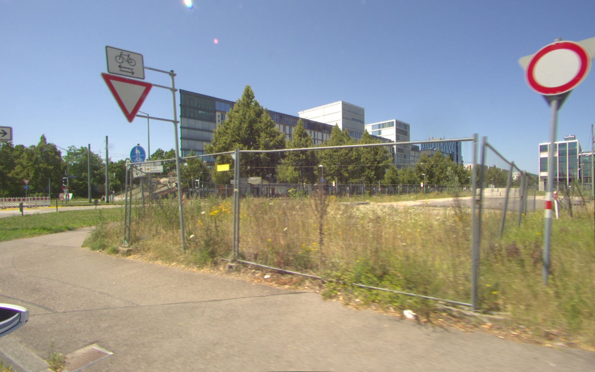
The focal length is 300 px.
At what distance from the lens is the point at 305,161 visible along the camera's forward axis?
163 feet

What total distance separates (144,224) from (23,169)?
6686cm

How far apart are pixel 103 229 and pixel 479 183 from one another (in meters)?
8.79

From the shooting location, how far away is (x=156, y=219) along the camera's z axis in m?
8.23

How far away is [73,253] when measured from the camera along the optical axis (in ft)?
23.3

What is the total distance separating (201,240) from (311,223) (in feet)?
6.97

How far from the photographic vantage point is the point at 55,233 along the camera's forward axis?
37.7ft

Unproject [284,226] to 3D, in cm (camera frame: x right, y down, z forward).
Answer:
(-23, 55, 499)

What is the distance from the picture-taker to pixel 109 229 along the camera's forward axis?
8331mm

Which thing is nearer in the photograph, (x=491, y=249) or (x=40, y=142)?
(x=491, y=249)

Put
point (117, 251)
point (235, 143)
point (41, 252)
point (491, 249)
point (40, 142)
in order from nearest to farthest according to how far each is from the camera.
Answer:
point (491, 249)
point (117, 251)
point (41, 252)
point (235, 143)
point (40, 142)

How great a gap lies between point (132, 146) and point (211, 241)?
568 cm

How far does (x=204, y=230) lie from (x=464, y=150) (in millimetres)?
4837

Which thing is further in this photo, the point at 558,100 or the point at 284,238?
the point at 284,238

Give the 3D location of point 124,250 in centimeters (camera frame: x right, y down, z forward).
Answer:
(-387, 126, 680)

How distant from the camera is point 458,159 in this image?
3.70 m

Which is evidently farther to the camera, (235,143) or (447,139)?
(235,143)

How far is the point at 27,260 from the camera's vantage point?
21.0 feet

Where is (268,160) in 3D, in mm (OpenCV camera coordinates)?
(-3696, -3812, 38738)

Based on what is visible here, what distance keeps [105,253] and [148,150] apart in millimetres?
28592

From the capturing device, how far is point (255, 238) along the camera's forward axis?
482 cm

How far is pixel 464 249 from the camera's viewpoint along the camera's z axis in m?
5.01

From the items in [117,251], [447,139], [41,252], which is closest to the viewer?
[447,139]
